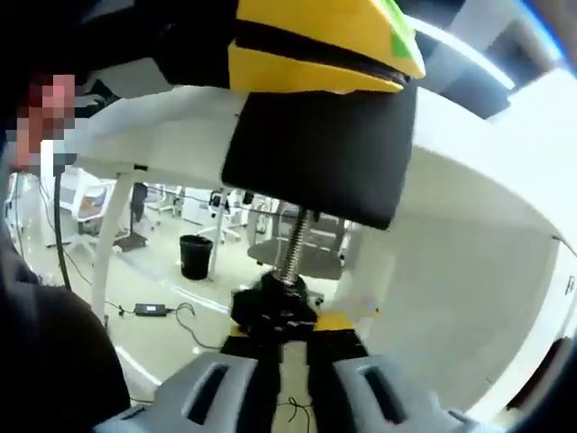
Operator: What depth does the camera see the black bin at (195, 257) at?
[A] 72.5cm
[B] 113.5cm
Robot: B
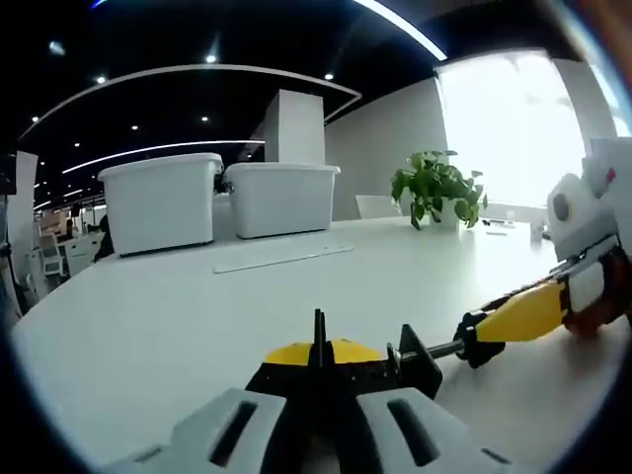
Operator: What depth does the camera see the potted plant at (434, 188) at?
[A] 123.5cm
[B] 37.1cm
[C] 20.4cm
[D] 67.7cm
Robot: D
